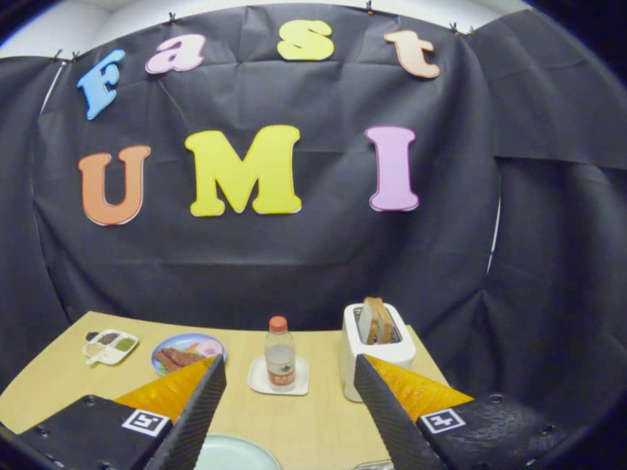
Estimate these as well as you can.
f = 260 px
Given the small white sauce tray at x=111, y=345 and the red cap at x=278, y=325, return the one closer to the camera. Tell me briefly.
The red cap is closer.
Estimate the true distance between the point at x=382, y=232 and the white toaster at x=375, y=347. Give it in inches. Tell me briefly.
Best guess: 17.6 inches.
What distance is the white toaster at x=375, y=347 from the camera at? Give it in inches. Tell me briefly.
It's about 16.0 inches away.
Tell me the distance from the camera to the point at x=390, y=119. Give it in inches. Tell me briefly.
Looks like 27.9 inches.
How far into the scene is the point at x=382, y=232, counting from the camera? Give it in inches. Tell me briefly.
The point at x=382, y=232 sits about 30.4 inches away.
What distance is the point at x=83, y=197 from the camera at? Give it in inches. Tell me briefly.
Its depth is about 25.9 inches.
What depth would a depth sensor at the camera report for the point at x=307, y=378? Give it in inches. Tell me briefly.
Somewhere near 19.3 inches.
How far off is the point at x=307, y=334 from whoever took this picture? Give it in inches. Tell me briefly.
The depth is 27.0 inches.
